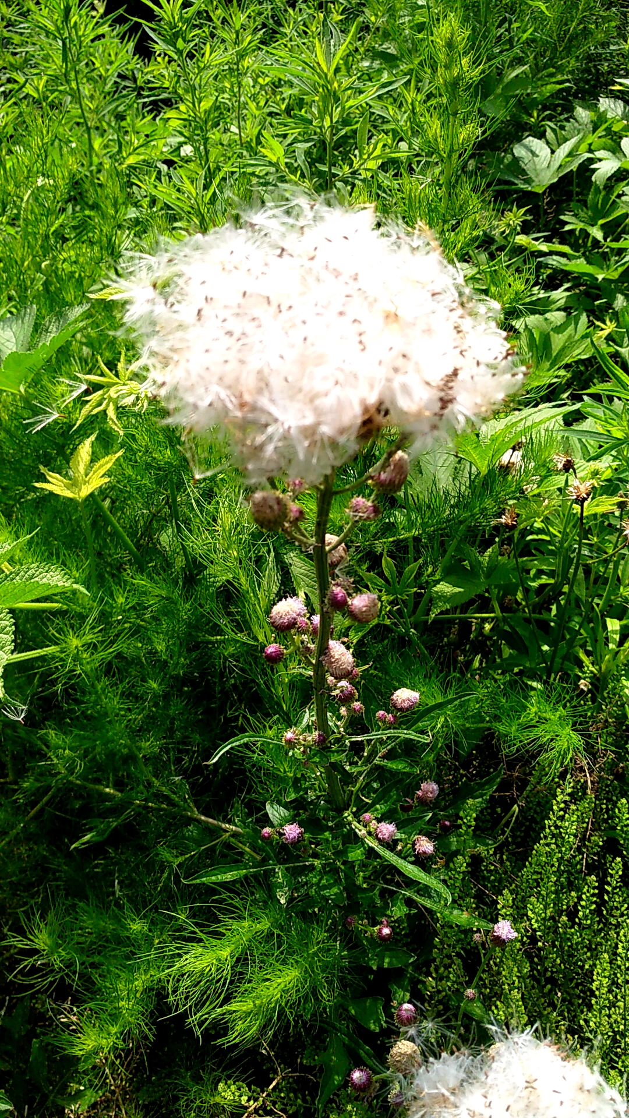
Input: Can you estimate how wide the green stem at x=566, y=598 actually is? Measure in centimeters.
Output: It measures about 0.2 centimetres.
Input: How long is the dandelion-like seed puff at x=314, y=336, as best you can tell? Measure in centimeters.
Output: That's around 12.1 centimetres.
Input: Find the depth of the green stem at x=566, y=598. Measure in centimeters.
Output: 57.6 centimetres from the camera.
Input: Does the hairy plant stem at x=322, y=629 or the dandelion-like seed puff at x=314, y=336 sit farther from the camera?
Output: That would be the hairy plant stem.
